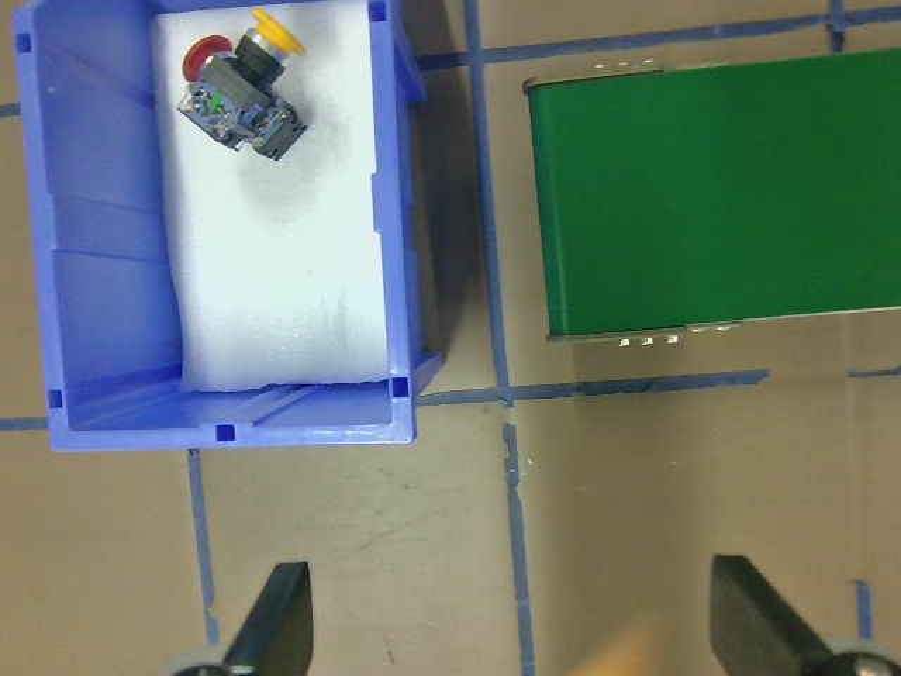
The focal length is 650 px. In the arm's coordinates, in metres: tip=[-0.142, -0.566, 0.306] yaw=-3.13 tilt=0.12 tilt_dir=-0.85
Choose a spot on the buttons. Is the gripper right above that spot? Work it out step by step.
Buttons: at (241, 106)
Going straight down, the gripper lands at: (510, 410)
Gap right in the picture ≈ -0.153 m
Gap up in the picture ≈ 0.194 m
Picture right, in the arm's axes = (cos(yaw), sin(yaw)) = (cos(-3.13), sin(-3.13)) = (-1.000, -0.012)
Picture up, in the arm's axes = (-sin(yaw), cos(yaw)) = (0.012, -1.000)
Move = gap right · picture right + gap up · picture up = -0.153 · (-1.000, -0.012) + 0.194 · (0.012, -1.000) = (0.155, -0.192) m
Target = tip + move = (-0.142, -0.566) + (0.155, -0.192) = (0.013, -0.758) m
Distance to move = √(0.155² + (-0.192)²) = 0.247 m
Lined up (within 0.02 m)? 0.247 ≥ 0.02, so no
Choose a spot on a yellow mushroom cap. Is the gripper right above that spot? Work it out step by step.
Yellow mushroom cap: at (279, 30)
Going straight down, the gripper lands at: (510, 410)
Gap right in the picture ≈ -0.127 m
Gap up in the picture ≈ 0.235 m
Picture right, in the arm's axes = (cos(yaw), sin(yaw)) = (cos(-3.13), sin(-3.13)) = (-1.000, -0.012)
Picture up, in the arm's axes = (-sin(yaw), cos(yaw)) = (0.012, -1.000)
Move = gap right · picture right + gap up · picture up = -0.127 · (-1.000, -0.012) + 0.235 · (0.012, -1.000) = (0.130, -0.233) m
Target = tip + move = (-0.142, -0.566) + (0.130, -0.233) = (-0.012, -0.799) m
Distance to move = √(0.130² + (-0.233)²) = 0.267 m
Lined up (within 0.02 m)? 0.267 ≥ 0.02, so no
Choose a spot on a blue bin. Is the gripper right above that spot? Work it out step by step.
Blue bin: at (86, 252)
Going straight down, the gripper lands at: (510, 410)
Gap right in the picture ≈ -0.240 m
Gap up in the picture ≈ 0.110 m
Picture right, in the arm's axes = (cos(yaw), sin(yaw)) = (cos(-3.13), sin(-3.13)) = (-1.000, -0.012)
Picture up, in the arm's axes = (-sin(yaw), cos(yaw)) = (0.012, -1.000)
Move = gap right · picture right + gap up · picture up = -0.240 · (-1.000, -0.012) + 0.110 · (0.012, -1.000) = (0.241, -0.107) m
Target = tip + move = (-0.142, -0.566) + (0.241, -0.107) = (0.099, -0.673) m
Distance to move = √(0.241² + (-0.107)²) = 0.264 m
Lined up (within 0.02 m)? 0.264 ≥ 0.02, so no
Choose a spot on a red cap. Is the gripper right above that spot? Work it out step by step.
Red cap: at (206, 54)
Going straight down, the gripper lands at: (510, 410)
Gap right in the picture ≈ -0.185 m
Gap up in the picture ≈ 0.237 m
Picture right, in the arm's axes = (cos(yaw), sin(yaw)) = (cos(-3.13), sin(-3.13)) = (-1.000, -0.012)
Picture up, in the arm's axes = (-sin(yaw), cos(yaw)) = (0.012, -1.000)
Move = gap right · picture right + gap up · picture up = -0.185 · (-1.000, -0.012) + 0.237 · (0.012, -1.000) = (0.188, -0.235) m
Target = tip + move = (-0.142, -0.566) + (0.188, -0.235) = (0.046, -0.801) m
Distance to move = √(0.188² + (-0.235)²) = 0.301 m
Lined up (within 0.02 m)? 0.301 ≥ 0.02, so no
